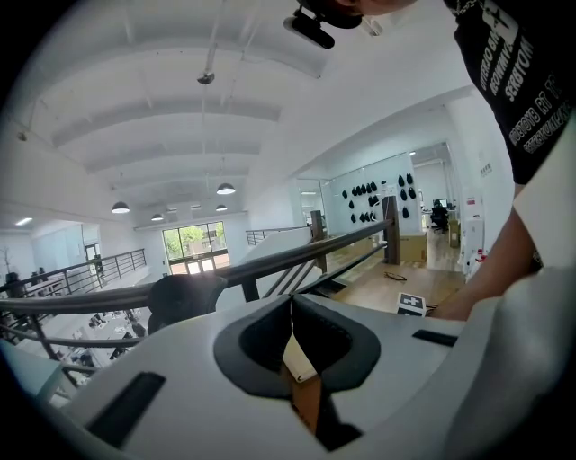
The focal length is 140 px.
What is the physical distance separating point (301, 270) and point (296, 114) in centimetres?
306.4

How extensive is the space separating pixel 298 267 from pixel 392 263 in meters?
1.482

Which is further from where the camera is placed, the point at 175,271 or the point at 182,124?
the point at 175,271

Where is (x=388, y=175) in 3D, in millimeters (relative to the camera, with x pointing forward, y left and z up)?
(2709, -2353, 1283)

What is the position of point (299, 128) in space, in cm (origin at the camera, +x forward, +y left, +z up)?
(231.3, -18.7, 200.0)

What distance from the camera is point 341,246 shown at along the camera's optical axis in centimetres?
81.5

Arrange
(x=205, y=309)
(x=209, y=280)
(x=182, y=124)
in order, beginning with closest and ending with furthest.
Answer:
(x=205, y=309), (x=209, y=280), (x=182, y=124)

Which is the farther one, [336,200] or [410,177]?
[336,200]

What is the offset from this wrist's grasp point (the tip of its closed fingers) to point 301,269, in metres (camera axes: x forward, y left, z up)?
(2.270, -0.211, -0.684)

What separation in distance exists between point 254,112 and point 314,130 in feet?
5.172

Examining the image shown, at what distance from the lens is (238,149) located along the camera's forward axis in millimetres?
3610

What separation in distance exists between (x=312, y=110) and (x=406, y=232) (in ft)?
10.586

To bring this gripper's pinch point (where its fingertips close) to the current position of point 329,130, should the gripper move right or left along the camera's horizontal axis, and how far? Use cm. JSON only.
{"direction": "right", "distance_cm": 60.9}

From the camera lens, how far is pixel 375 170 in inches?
115.75

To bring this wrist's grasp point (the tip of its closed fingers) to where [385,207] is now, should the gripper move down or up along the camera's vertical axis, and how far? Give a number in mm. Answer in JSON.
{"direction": "up", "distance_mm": 296}

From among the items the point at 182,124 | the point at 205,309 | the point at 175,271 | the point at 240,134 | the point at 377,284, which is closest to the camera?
the point at 205,309

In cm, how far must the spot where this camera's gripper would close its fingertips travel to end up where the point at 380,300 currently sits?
64.9

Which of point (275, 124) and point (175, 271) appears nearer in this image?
point (275, 124)

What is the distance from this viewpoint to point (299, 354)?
1.041 ft

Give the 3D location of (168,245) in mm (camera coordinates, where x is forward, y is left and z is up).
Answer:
(4811, 5332, -734)

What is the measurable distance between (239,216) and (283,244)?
159.00 inches

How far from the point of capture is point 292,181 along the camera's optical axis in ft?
11.251

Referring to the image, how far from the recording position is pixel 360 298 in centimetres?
57.9

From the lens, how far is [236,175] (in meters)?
4.840

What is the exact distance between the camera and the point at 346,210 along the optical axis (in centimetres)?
394.7

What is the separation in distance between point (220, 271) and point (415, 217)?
3.606 meters

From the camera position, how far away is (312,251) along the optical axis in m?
0.700
